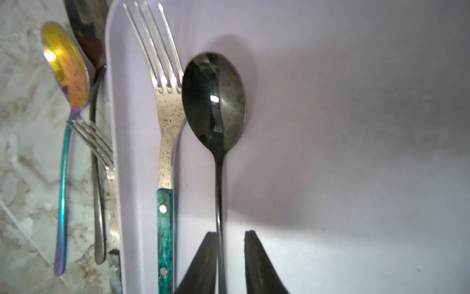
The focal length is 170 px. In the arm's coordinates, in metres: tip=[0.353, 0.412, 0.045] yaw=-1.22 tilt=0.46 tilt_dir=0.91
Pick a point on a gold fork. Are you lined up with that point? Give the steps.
Gold fork: pixel (167, 89)
Going straight down, the gripper lands at: (239, 223)
Gap right in the image ≈ -0.051 m
Gap up in the image ≈ 0.086 m
Image right, in the arm's axes = (cos(yaw), sin(yaw)) = (cos(-1.22), sin(-1.22)) = (0.344, -0.939)
Image up, in the arm's axes = (-sin(yaw), cos(yaw)) = (0.939, 0.344)
Move = gap right · image right + gap up · image up = -0.051 · (0.344, -0.939) + 0.086 · (0.939, 0.344) = (0.063, 0.077) m
Target = tip + move = (0.353, 0.412) + (0.063, 0.077) = (0.416, 0.489) m
Distance to move = √(0.063² + 0.077²) = 0.099 m
Lined up (within 0.02 m)? 0.099 ≥ 0.02, so no
